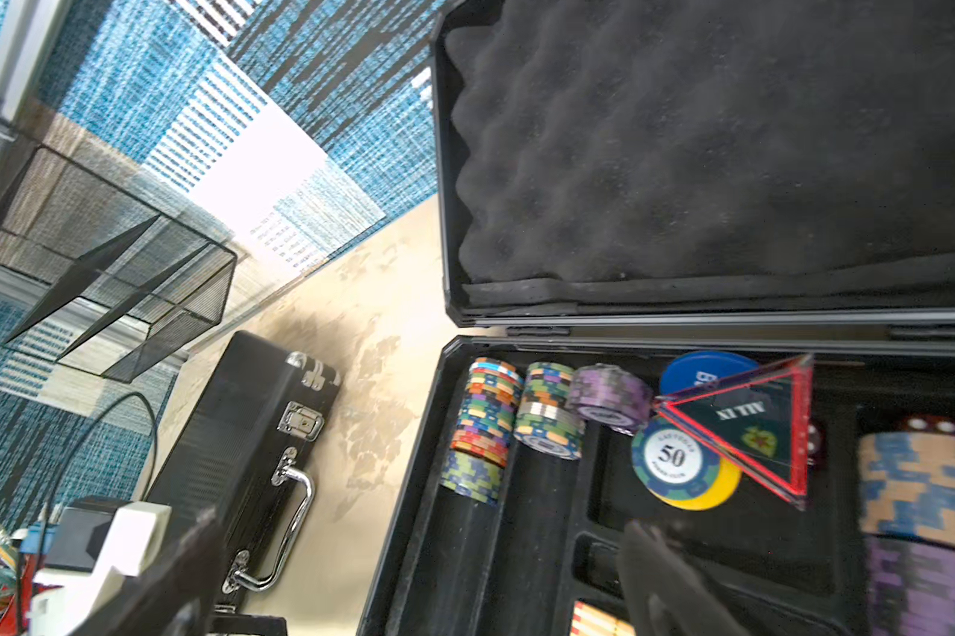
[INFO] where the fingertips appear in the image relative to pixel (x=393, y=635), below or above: above
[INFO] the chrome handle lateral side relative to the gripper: left
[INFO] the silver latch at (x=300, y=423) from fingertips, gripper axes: 13 centimetres left, 19 centimetres down, 26 centimetres forward
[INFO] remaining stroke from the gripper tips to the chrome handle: 17 centimetres
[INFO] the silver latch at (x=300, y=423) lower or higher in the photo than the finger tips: higher
